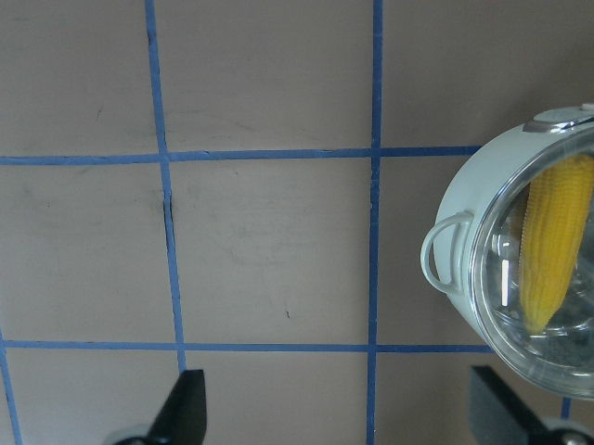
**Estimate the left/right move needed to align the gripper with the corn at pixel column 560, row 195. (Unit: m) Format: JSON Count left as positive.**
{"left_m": -0.222}

